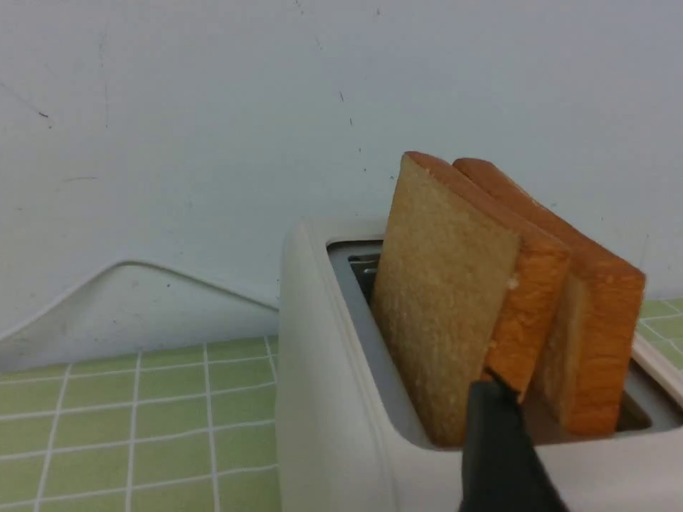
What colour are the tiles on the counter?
The tiles are green.
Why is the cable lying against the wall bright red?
It isn't red; it's white.
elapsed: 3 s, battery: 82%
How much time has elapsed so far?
3 seconds
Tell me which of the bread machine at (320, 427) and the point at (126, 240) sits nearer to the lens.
bread machine at (320, 427)
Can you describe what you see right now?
Two slices of bread are sticking up out of a toaster that stands on a tiled counter against a wall.
